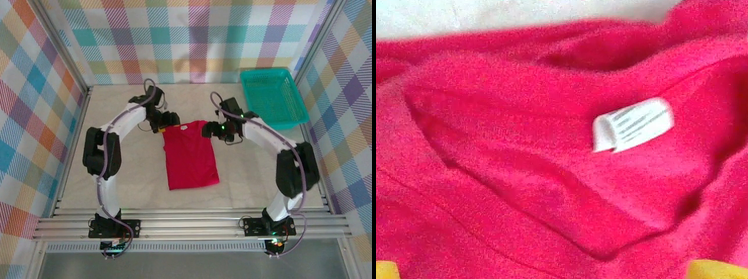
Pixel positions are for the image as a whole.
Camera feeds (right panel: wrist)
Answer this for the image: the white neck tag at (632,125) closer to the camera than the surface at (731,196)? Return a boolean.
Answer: True
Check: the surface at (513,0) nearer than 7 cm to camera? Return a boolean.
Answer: False
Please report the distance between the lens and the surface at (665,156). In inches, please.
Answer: Roughly 6.9 in.
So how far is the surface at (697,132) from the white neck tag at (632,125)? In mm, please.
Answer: Roughly 52 mm.
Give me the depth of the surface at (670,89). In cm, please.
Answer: Roughly 16.9 cm.
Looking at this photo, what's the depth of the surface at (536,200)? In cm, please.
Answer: Roughly 17.1 cm.
